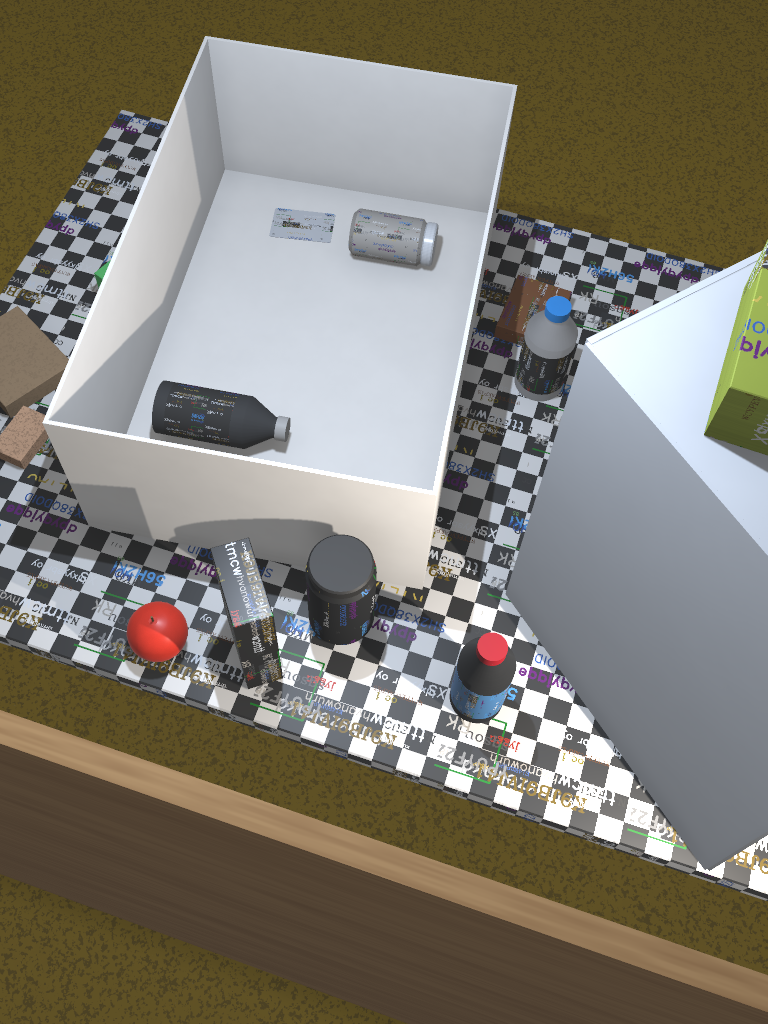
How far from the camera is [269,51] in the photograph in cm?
134.4

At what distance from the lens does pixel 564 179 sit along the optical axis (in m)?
2.456

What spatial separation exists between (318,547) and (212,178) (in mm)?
655

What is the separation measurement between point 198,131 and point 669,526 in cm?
87.6

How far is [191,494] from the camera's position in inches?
44.64

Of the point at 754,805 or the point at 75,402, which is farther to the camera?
the point at 75,402

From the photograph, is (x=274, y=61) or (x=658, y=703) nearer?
(x=658, y=703)

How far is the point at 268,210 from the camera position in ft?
4.922

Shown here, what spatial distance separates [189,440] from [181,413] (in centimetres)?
5.8

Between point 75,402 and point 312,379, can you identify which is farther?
point 312,379

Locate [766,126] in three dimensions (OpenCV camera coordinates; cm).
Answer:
(92.2, -92.9, 256.2)

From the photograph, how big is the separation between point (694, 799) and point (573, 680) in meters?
0.190

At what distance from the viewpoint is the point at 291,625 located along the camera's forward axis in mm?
1202

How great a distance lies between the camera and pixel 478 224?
150.0 cm

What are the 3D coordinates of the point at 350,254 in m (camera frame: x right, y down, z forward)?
(-0.046, -0.355, 1.466)

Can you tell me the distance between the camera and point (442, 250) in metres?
1.474

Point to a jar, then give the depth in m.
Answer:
(341,589), 1.074 m

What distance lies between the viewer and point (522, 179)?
2.452 metres
